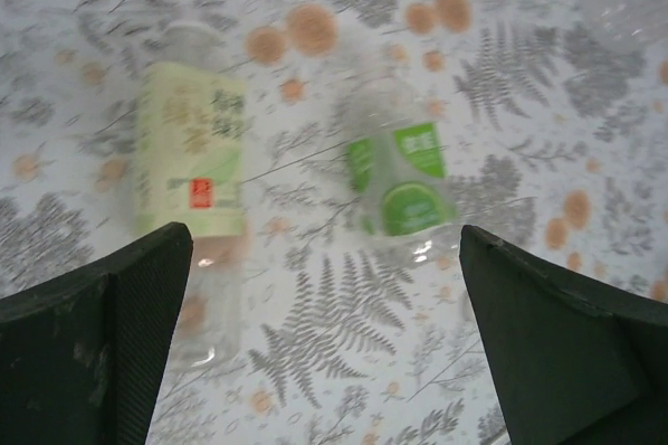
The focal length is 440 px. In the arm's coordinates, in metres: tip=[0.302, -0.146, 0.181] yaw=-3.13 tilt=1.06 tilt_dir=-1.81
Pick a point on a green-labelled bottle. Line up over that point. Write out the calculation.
Green-labelled bottle: at (400, 177)
Where the gripper would land: (227, 235)
Gap right in the image: about 0.105 m
Gap up in the image: about 0.041 m
Image right, in the arm's axes = (cos(yaw), sin(yaw)) = (cos(-3.13), sin(-3.13)) = (-1.000, -0.012)
Image up, in the arm's axes = (-sin(yaw), cos(yaw)) = (0.012, -1.000)
Move = gap right * image right + gap up * image up = 0.105 * (-1.000, -0.012) + 0.041 * (0.012, -1.000) = (-0.105, -0.042) m
New position = tip + move = (0.302, -0.146) + (-0.105, -0.042) = (0.197, -0.188) m
Distance to move = sqrt((-0.105)^2 + (-0.042)^2) = 0.113 m
Lined up before the move (within 0.02 m)? 0.113 >= 0.02, so no
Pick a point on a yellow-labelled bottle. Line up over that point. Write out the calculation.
Yellow-labelled bottle: at (188, 149)
Where the gripper would land: (227, 235)
Gap right in the image: about -0.035 m
Gap up in the image: about 0.047 m
Image right, in the arm's axes = (cos(yaw), sin(yaw)) = (cos(-3.13), sin(-3.13)) = (-1.000, -0.012)
Image up, in the arm's axes = (-sin(yaw), cos(yaw)) = (0.012, -1.000)
Move = gap right * image right + gap up * image up = -0.035 * (-1.000, -0.012) + 0.047 * (0.012, -1.000) = (0.036, -0.047) m
New position = tip + move = (0.302, -0.146) + (0.036, -0.047) = (0.338, -0.193) m
Distance to move = sqrt(0.036^2 + (-0.047)^2) = 0.059 m
Lined up before the move (within 0.02 m)? 0.059 >= 0.02, so no
